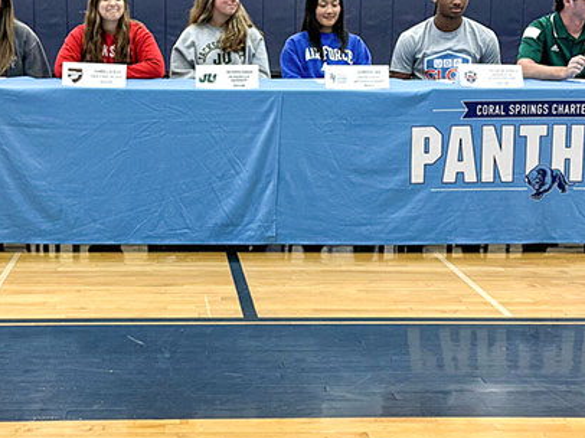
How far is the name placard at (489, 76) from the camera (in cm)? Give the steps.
Edge pixels: (455, 76), (523, 76)
Real size ≈ 28.1 cm
Apparent size = 523 - 455 = 68 px
Focal length ≈ 760 px
Depth = focal length * real size / apparent size = 760 * 28.1 / 68 = 314.1 cm
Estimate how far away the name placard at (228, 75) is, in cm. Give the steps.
Edge pixels: (194, 76), (261, 77)
Real size ≈ 28.4 cm
Apparent size = sqrt((261 - 194)^2 + (77 - 76)^2) = 67 px
Depth = focal length * real size / apparent size = 760 * 28.4 / 67 = 322.1 cm
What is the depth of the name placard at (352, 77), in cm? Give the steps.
Edge pixels: (323, 77), (389, 77)
Real size ≈ 27.6 cm
Apparent size = 389 - 323 = 66 px
Depth = focal length * real size / apparent size = 760 * 27.6 / 66 = 317.8 cm
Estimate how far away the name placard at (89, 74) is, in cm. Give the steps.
Edge pixels: (58, 76), (127, 77)
Real size ≈ 28.6 cm
Apparent size = sqrt((127 - 58)^2 + (77 - 76)^2) = 69 px
Depth = focal length * real size / apparent size = 760 * 28.6 / 69 = 315.0 cm
